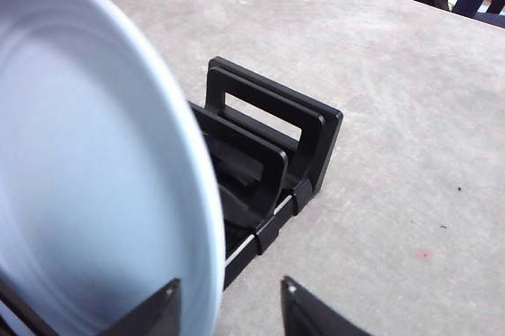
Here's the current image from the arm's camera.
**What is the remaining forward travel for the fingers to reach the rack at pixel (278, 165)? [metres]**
Approx. 0.141 metres.

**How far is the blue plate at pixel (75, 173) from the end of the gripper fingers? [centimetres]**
Around 9.1 centimetres to the blue plate at pixel (75, 173).

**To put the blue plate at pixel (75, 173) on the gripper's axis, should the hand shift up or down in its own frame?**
To aim directly at the blue plate at pixel (75, 173), the end effector must shift, in its own frame, up.

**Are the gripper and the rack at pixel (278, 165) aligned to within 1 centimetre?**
No

